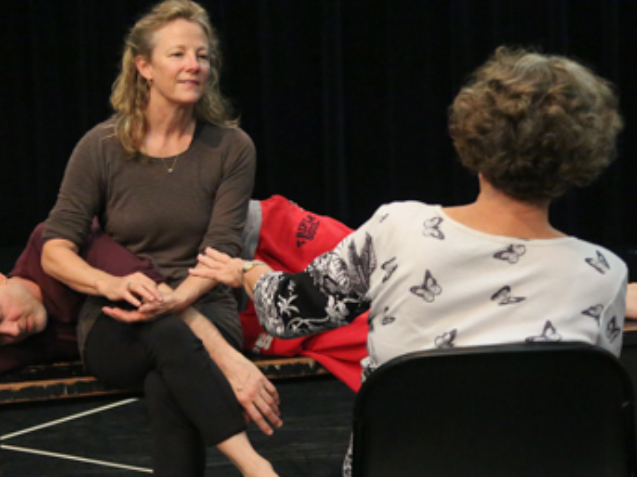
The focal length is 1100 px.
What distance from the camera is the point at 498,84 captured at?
166 cm

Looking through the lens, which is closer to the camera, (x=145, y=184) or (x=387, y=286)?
(x=387, y=286)

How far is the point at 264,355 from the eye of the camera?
8.81 ft

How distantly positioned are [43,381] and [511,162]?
1.33 metres

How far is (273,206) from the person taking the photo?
119 inches

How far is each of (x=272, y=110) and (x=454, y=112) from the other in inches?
179

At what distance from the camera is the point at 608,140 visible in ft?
5.58

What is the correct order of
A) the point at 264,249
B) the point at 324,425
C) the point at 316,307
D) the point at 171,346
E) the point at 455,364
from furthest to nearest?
the point at 324,425
the point at 264,249
the point at 171,346
the point at 316,307
the point at 455,364

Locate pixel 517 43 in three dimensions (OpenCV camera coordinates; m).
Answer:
(1.11, -1.09, 6.14)

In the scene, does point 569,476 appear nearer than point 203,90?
Yes

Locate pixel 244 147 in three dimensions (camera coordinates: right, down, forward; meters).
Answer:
(-0.19, -0.23, 2.83)

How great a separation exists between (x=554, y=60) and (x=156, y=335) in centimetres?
114

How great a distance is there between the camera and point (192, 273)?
235cm

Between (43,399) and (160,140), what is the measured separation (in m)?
0.73

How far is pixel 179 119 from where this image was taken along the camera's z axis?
2.84m

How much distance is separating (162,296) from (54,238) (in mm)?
393

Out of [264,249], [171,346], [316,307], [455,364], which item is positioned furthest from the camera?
[264,249]

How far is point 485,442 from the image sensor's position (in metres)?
1.59

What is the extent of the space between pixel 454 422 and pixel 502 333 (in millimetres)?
159

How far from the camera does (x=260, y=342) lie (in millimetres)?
2733

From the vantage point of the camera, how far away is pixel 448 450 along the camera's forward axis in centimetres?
160

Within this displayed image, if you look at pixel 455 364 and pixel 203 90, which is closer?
pixel 455 364

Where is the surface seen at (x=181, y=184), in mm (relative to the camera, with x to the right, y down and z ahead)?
(-344, -135, 2760)
